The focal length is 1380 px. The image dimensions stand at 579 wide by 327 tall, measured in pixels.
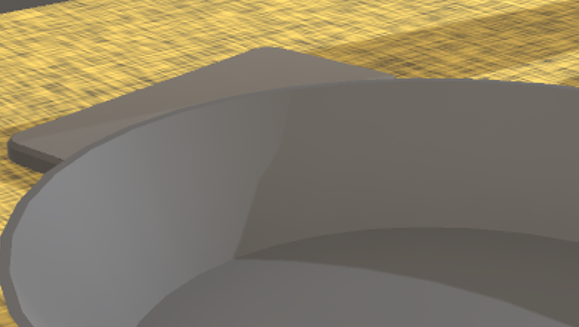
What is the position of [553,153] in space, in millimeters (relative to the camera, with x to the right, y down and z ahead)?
(83, -3, 446)

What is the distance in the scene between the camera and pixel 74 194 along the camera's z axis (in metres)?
0.380

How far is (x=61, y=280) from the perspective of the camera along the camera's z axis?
354 millimetres

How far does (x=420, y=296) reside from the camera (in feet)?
1.322

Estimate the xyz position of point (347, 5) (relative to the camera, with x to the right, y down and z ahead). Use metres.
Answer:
(0.030, -0.081, 0.711)

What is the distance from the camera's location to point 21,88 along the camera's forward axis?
0.585 m

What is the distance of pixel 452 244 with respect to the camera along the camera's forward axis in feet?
1.430

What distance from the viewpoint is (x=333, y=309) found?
15.51 inches

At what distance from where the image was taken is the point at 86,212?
1.253 ft

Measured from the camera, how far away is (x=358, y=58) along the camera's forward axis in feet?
2.058

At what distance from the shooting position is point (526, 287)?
1.344 ft

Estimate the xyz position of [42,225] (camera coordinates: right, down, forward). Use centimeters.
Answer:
(-6.5, 1.6, 35.9)
